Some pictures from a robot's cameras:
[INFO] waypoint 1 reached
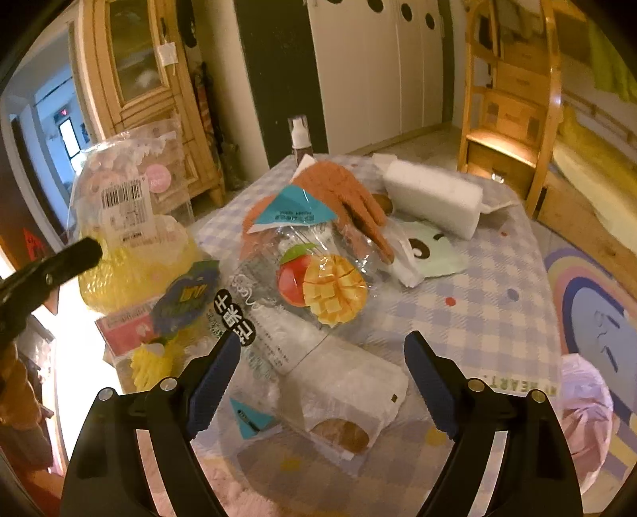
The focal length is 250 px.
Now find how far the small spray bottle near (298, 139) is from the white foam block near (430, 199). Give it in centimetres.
26.2 cm
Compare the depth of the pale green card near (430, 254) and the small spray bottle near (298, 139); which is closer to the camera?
The pale green card
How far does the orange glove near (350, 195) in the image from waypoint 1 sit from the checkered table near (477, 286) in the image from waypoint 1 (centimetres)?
14.2 cm
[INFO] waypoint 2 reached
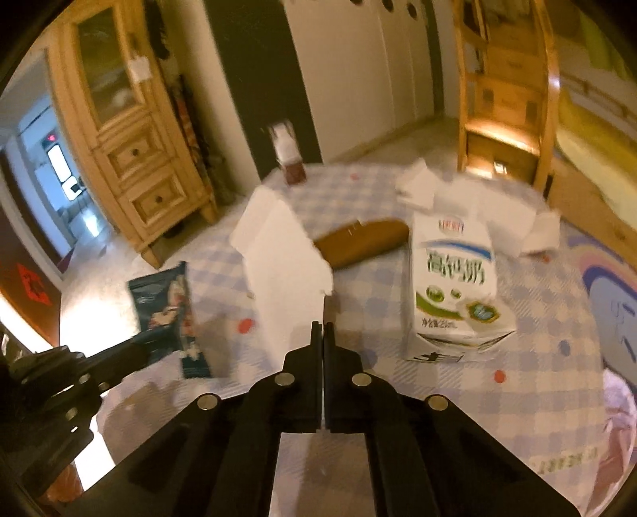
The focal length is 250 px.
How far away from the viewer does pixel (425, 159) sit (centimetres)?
126.0 cm
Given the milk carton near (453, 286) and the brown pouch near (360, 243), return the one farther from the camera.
The brown pouch
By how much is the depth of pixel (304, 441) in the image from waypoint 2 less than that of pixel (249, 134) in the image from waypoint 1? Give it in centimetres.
92.9 cm
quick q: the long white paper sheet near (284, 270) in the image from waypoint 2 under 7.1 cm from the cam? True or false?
False
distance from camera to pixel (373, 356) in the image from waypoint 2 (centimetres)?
15.4 cm
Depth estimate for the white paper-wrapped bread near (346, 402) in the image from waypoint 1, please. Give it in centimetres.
14.5 cm
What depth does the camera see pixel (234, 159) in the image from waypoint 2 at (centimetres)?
108.5 cm
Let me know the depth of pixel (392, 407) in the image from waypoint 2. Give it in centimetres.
6.4 cm
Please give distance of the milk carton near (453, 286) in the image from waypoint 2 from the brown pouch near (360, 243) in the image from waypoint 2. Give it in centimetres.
9.3 cm
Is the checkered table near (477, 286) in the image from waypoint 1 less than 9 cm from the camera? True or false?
False
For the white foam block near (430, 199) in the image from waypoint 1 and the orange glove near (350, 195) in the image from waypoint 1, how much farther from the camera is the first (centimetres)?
3.2 cm
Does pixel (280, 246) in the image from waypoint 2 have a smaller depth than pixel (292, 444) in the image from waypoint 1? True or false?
False
